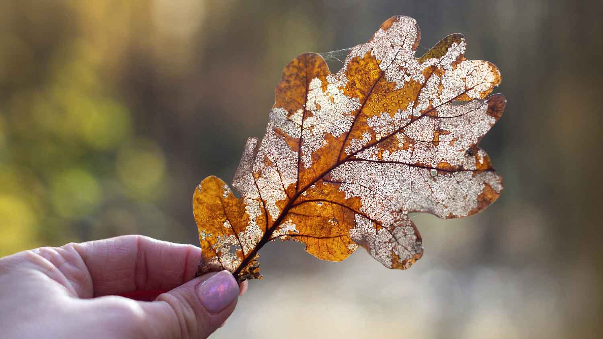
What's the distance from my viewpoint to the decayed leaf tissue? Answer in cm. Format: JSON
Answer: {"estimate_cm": 16.6}
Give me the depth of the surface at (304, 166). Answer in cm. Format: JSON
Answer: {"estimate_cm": 16.9}
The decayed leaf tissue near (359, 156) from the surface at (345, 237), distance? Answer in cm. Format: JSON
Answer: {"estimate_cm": 2.8}
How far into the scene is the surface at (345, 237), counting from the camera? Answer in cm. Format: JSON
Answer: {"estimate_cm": 17.0}
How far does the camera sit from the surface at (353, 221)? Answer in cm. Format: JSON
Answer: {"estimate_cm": 16.8}
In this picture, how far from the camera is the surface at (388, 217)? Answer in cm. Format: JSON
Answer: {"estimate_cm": 16.5}
